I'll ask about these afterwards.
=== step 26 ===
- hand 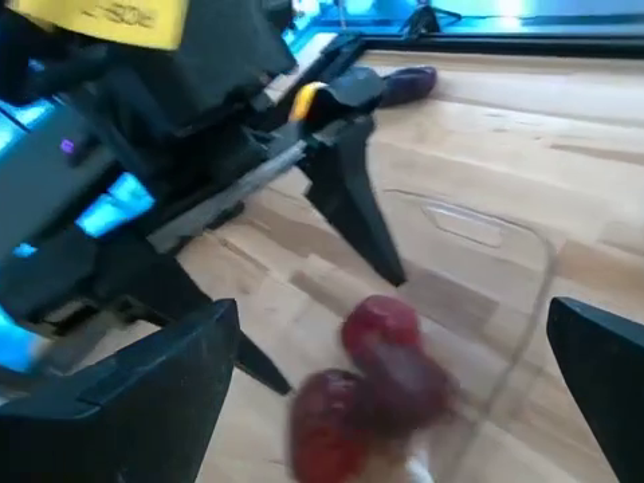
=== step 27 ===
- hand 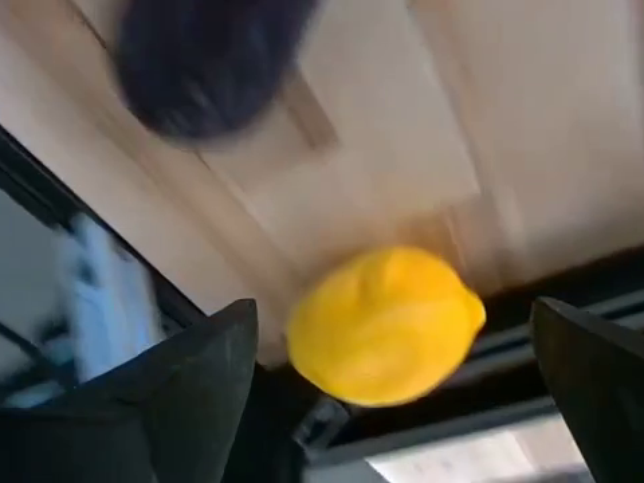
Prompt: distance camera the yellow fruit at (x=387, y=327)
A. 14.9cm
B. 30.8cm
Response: A

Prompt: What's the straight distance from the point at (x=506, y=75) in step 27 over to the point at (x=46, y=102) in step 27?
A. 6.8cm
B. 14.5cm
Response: B

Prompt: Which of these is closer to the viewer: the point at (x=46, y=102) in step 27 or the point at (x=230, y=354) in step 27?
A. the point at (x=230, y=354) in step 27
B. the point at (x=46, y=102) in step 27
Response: A

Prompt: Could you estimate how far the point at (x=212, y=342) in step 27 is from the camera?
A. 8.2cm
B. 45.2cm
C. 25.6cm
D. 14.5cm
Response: A

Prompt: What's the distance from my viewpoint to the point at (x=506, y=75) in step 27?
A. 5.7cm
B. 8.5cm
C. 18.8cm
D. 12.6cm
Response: D

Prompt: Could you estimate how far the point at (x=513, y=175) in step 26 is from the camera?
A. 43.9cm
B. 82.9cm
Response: A

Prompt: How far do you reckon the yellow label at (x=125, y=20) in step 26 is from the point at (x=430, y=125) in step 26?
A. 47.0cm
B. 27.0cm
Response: A

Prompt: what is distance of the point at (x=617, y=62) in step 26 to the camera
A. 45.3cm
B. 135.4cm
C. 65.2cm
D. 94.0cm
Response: A

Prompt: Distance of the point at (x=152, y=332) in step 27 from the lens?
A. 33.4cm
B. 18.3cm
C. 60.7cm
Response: B

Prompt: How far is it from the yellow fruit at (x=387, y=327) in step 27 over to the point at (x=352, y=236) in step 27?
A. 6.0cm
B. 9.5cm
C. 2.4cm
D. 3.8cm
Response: D

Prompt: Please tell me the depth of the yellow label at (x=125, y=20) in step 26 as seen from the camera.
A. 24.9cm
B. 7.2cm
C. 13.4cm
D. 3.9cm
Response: C

